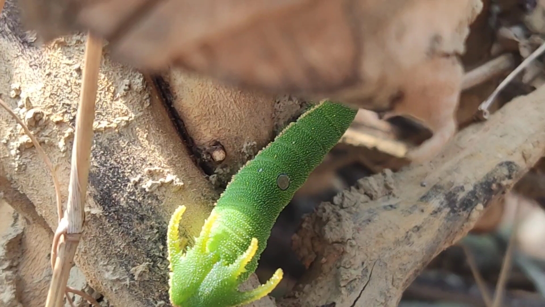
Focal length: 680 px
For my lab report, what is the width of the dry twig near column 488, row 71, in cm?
~0.3 cm

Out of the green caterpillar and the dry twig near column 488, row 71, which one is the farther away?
the dry twig

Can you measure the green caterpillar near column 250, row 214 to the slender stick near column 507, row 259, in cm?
~6.3 cm

